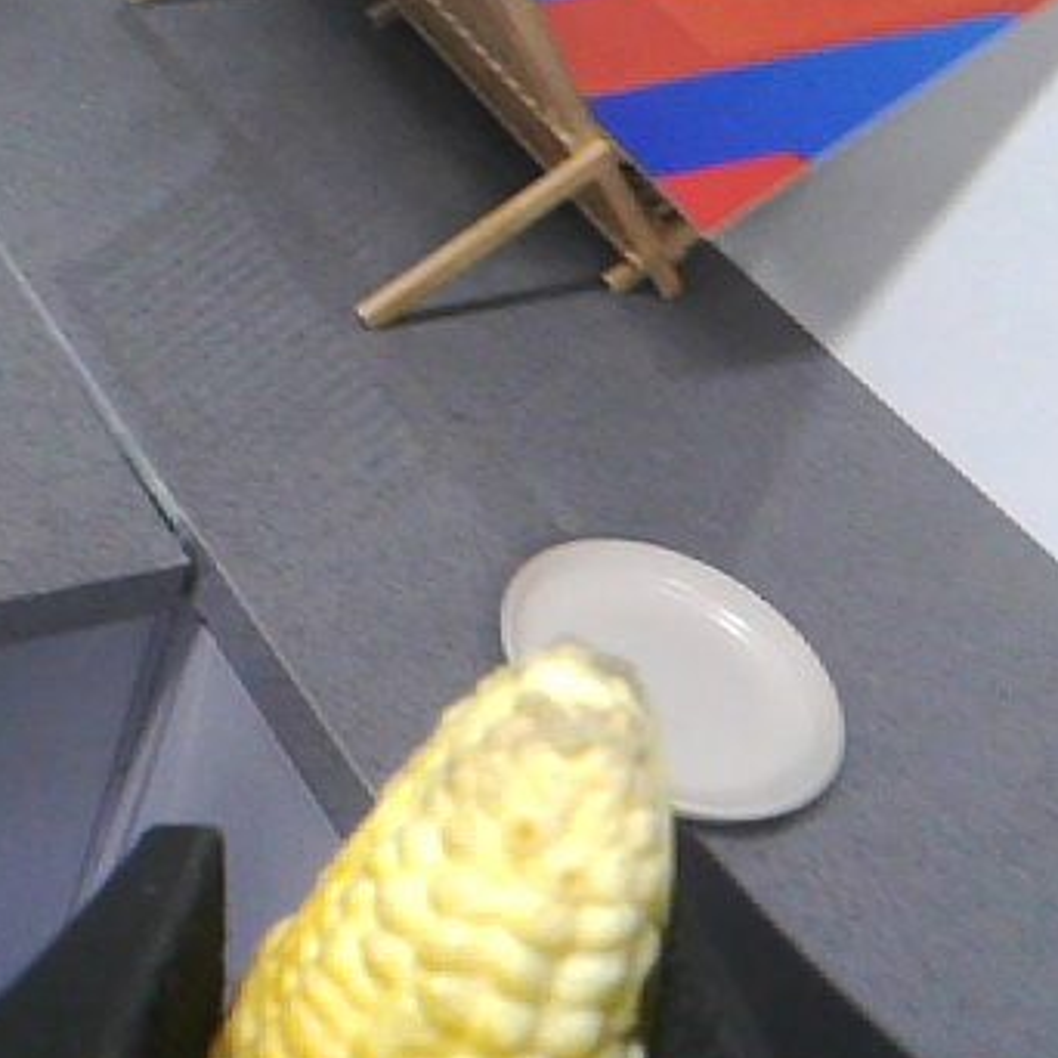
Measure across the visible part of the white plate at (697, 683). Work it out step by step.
Physical span ~ 20.2 cm
Opposite edges: (551, 548), (816, 794)
Apparent span = sqrt((816 - 551)**2 + (794 - 548)**2) = 362 px
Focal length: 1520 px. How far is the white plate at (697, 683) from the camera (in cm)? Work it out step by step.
Distance = focal length * physical span / apparent span = 1520 * 20.2 / 362 = 84.8 cm
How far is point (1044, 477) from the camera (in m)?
1.094
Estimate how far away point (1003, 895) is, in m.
0.832
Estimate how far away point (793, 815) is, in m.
0.827
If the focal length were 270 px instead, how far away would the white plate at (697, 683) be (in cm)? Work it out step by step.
Distance = focal length * physical span / apparent span = 270 * 20.2 / 362 = 15.1 cm
